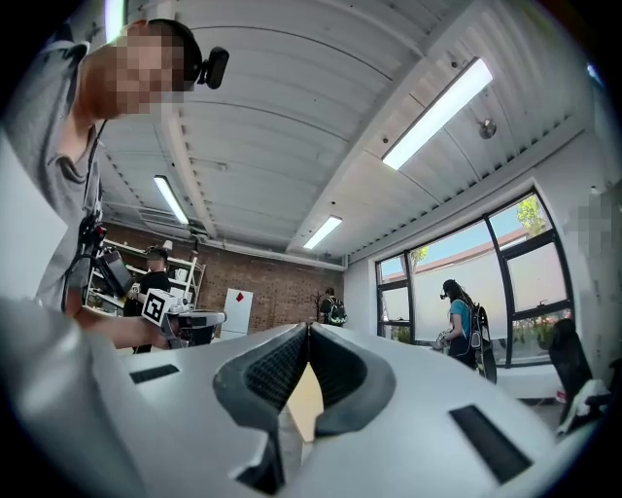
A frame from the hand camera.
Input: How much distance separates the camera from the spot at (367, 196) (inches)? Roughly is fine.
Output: 81 in
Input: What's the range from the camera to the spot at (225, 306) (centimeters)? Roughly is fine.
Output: 258 cm
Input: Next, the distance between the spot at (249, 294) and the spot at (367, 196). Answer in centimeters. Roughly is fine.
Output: 284 cm
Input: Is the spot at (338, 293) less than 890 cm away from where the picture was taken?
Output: yes
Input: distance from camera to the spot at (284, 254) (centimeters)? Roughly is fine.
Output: 366 cm
